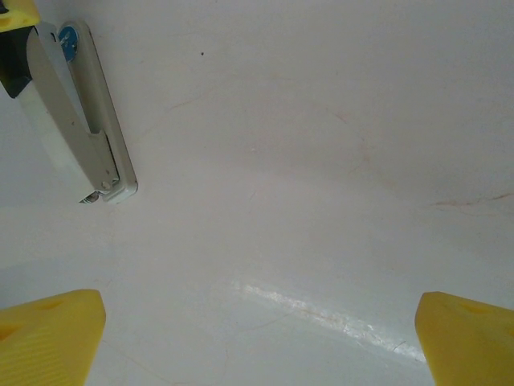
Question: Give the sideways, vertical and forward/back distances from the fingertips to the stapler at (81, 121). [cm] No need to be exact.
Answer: left: 13 centimetres, up: 2 centimetres and forward: 15 centimetres

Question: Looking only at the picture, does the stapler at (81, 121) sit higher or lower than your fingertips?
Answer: higher

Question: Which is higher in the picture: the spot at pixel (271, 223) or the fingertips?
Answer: the spot at pixel (271, 223)

